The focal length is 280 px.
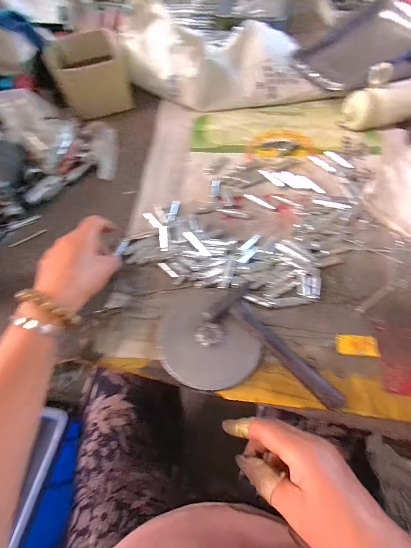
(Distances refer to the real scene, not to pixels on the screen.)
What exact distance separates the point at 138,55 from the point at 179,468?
78.2 cm

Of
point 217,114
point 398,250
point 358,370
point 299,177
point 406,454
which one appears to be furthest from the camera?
point 406,454

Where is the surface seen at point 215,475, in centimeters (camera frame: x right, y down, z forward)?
(1.7, 34.8, 47.8)

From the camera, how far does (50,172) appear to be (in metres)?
0.502

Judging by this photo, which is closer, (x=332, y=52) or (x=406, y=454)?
(x=332, y=52)

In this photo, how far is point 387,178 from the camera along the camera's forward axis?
491 millimetres

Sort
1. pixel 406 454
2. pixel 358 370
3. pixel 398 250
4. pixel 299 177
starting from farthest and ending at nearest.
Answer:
pixel 406 454 → pixel 299 177 → pixel 398 250 → pixel 358 370

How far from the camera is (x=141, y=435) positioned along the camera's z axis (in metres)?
0.449

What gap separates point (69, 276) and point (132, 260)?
10.6 centimetres

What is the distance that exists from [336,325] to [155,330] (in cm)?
23.4

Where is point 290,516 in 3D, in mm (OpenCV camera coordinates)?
(70, 201, 230)

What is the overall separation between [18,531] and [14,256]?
1.302ft

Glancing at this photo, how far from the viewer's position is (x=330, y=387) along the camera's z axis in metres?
0.316

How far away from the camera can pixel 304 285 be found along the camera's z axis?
383 millimetres

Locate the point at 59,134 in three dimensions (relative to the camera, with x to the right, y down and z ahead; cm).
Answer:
(-27.1, -25.7, 51.4)

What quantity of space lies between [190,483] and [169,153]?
0.588 m

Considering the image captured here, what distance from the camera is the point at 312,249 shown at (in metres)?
0.410

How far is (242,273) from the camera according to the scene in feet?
1.275

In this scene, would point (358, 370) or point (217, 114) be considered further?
point (217, 114)

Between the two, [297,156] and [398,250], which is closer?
[398,250]

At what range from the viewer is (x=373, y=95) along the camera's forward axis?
0.503m

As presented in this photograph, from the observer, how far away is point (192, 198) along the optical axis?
48.1 cm
